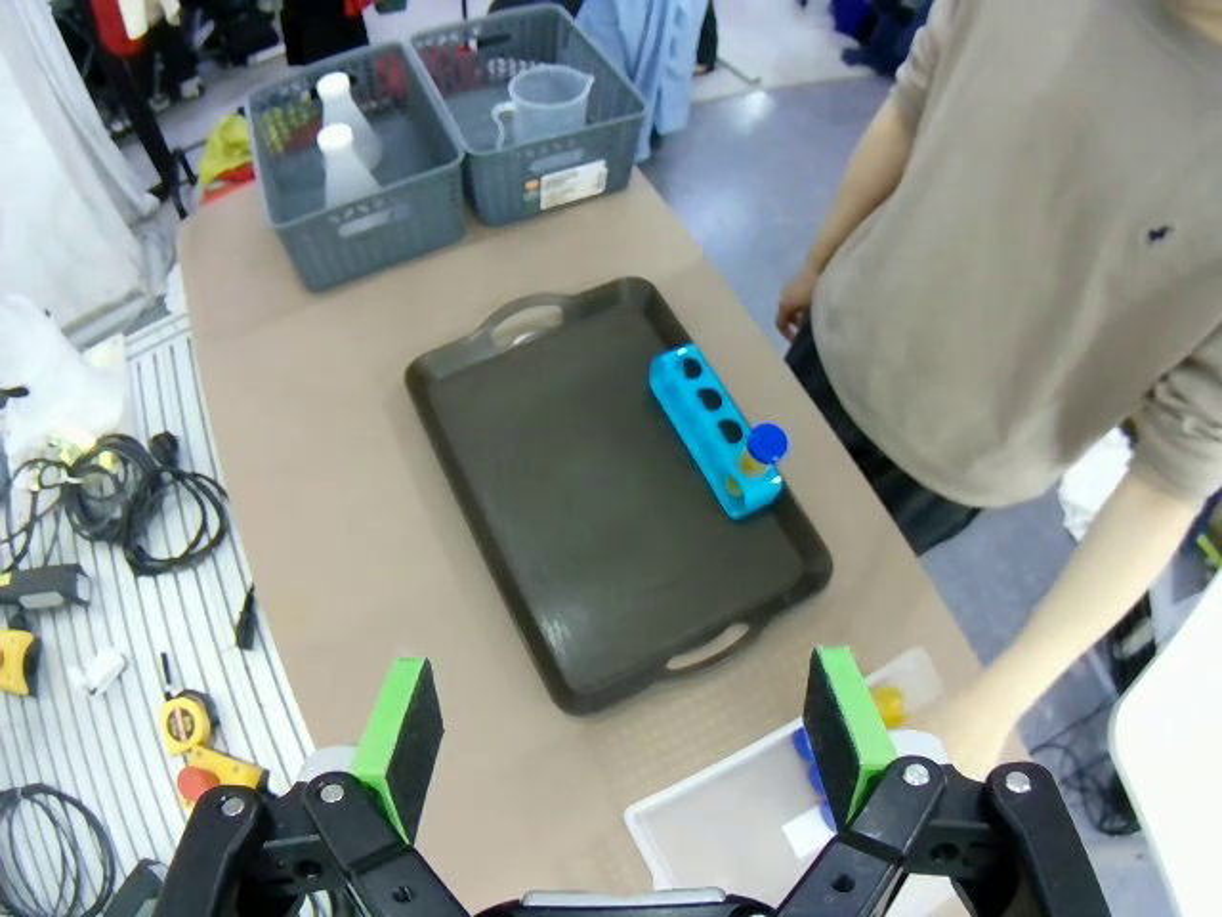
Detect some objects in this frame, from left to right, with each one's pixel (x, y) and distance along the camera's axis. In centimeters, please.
black cable: [109, 493]; 74.9 cm
yellow tape measure: [186, 723]; 62.5 cm
white plastic bottle: [333, 88]; 69.7 cm
white plastic bottle: [348, 178]; 70.0 cm
gray plastic basket: [419, 209]; 69.8 cm
gray plastic basket: [470, 63]; 85.6 cm
clear plastic pitcher: [545, 102]; 79.9 cm
dark brown tray: [621, 572]; 62.8 cm
light blue cloth: [653, 42]; 159.5 cm
blue tube rack: [697, 404]; 64.2 cm
white plastic tray: [751, 824]; 54.5 cm
black cable: [1093, 782]; 136.9 cm

